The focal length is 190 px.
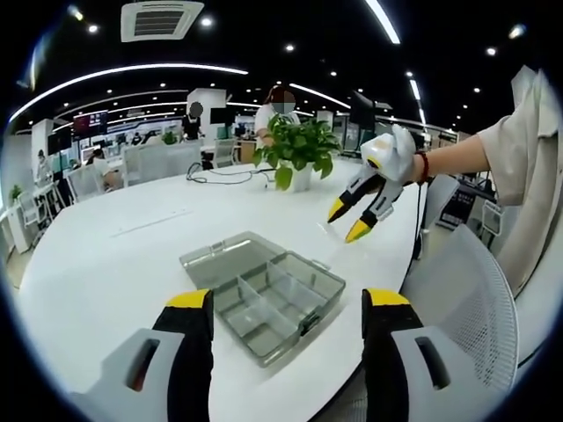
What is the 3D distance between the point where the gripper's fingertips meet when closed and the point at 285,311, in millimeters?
154

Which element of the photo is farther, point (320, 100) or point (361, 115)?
point (320, 100)

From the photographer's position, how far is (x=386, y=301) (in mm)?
85

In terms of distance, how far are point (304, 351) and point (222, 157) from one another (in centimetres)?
311.9

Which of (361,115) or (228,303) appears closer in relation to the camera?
(228,303)

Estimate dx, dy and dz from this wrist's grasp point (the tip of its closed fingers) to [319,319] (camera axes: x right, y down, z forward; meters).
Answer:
(0.040, 0.083, 0.092)

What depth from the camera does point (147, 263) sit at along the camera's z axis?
293 mm

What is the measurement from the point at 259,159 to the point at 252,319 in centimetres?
59.9

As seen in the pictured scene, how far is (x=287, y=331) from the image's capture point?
0.677 ft

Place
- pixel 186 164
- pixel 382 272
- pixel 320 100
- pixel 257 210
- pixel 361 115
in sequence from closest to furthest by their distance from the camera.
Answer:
pixel 382 272
pixel 257 210
pixel 186 164
pixel 361 115
pixel 320 100

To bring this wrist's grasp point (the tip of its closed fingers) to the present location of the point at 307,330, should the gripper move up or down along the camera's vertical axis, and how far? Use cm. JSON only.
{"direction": "down", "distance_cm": 8.6}

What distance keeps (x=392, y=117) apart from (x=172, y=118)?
706.1 centimetres

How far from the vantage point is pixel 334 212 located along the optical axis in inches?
12.82

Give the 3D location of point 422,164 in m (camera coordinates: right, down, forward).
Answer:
(0.234, -0.078, 0.248)

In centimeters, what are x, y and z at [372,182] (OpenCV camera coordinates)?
(15.0, -4.9, 29.6)

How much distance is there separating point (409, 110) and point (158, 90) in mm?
7656

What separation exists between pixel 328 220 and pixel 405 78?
499.4 centimetres

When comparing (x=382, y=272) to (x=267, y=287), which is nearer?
(x=267, y=287)

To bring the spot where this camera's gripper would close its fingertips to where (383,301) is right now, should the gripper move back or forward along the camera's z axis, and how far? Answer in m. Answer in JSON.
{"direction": "back", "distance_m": 0.031}

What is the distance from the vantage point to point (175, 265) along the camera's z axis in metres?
0.305

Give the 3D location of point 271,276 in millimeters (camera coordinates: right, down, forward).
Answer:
(-23, 103, 276)

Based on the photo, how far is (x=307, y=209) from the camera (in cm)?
59.7

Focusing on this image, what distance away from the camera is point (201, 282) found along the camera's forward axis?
0.244 meters

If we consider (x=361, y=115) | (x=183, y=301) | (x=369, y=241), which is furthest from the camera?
(x=361, y=115)

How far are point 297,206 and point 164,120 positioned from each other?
628.1 cm

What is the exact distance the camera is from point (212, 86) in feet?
14.576

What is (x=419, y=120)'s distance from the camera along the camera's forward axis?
425.9 centimetres
